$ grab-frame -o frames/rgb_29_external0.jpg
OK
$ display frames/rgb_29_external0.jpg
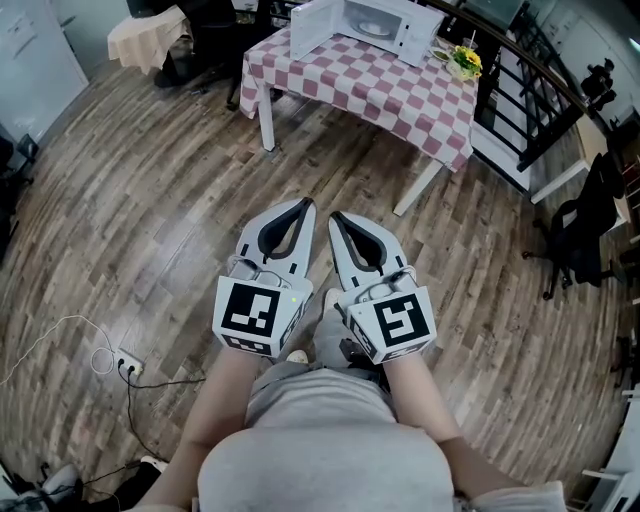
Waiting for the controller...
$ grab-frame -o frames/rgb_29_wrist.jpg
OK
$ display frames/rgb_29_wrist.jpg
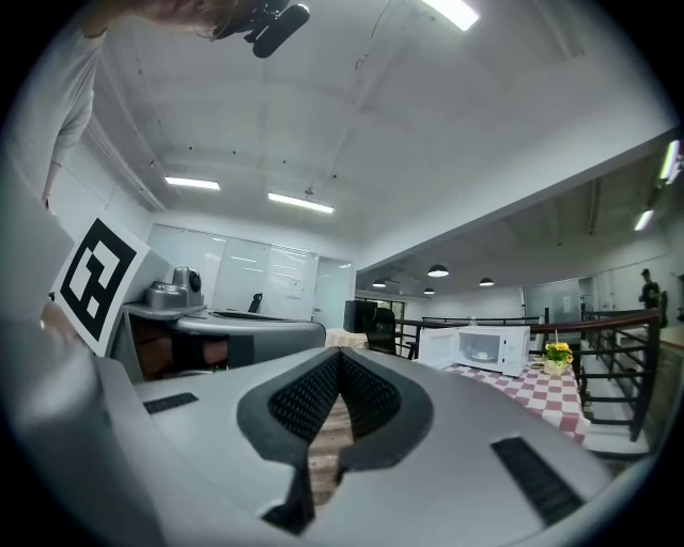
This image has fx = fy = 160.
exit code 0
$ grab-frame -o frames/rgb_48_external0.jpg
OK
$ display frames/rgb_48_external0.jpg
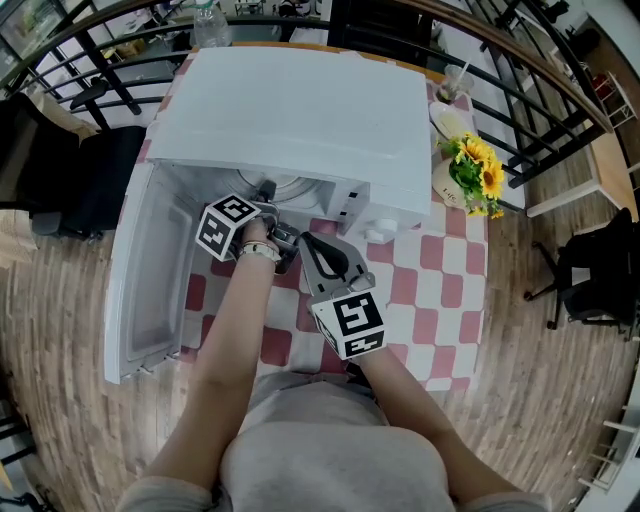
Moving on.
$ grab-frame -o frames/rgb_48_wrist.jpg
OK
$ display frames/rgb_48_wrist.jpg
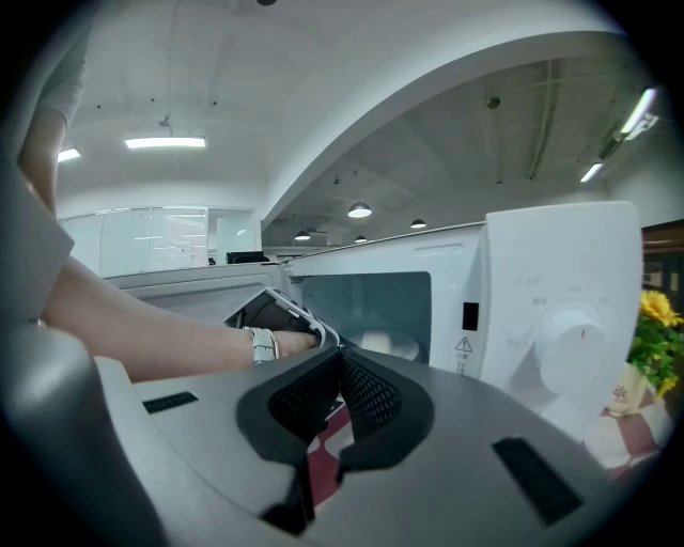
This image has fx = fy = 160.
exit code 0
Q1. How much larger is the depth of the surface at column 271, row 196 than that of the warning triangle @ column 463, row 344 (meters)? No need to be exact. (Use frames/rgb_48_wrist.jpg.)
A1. 2.6

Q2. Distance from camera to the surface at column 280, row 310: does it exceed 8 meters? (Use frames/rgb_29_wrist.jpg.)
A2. Nope.

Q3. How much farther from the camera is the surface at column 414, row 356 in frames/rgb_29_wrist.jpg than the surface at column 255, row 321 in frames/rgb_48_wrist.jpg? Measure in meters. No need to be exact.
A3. 1.6

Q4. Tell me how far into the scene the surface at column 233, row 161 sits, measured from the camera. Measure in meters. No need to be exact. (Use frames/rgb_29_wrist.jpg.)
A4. 2.6

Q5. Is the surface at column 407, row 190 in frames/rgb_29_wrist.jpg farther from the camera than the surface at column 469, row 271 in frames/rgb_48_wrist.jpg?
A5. Yep.

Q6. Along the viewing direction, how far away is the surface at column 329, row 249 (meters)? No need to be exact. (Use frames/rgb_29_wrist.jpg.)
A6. 4.2

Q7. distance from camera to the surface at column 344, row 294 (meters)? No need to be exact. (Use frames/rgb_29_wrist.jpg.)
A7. 4.2

